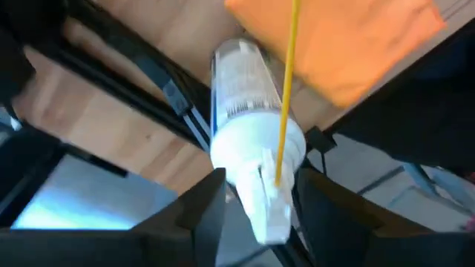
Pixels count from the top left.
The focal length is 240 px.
If I wanted my jaws lined up with the white spray bottle, how far would I slide sideways, in m?
left 0.002
Would the white spray bottle remain out ahead of the end effector after it moves 0.03 m forward?
Yes.
